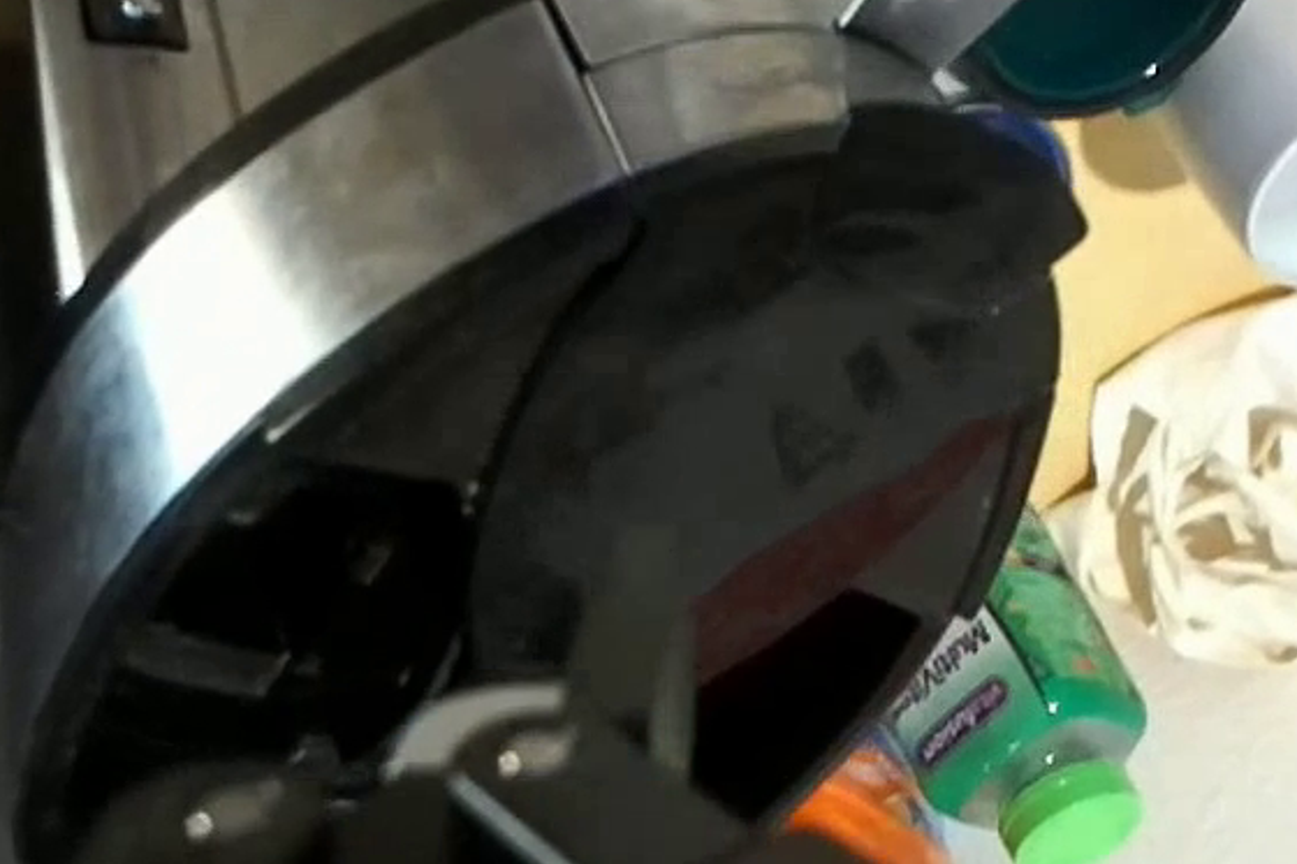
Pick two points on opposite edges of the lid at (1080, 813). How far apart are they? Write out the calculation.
Actual span ≈ 5.7 cm
Endpoints: (1009, 849), (1133, 787)
Span in pixels = sqrt((1133 - 1009)^2 + (849 - 787)^2) = 139 px
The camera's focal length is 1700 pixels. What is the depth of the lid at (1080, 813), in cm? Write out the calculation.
Depth = focal length * actual span / span in pixels = 1700 * 5.7 / 139 = 69.7 cm
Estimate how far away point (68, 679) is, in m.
0.247
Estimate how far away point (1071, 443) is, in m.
0.839
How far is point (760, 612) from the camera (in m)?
0.292
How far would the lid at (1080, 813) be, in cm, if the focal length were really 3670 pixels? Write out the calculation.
Depth = focal length * actual span / span in pixels = 3670 * 5.7 / 139 = 150.5 cm
